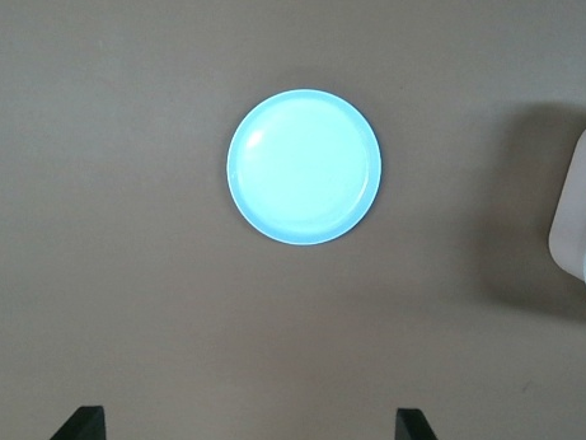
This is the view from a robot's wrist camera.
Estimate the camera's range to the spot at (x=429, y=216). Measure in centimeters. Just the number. 62.3
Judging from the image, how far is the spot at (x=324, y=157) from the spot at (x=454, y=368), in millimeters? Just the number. 326
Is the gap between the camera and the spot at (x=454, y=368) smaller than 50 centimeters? No.
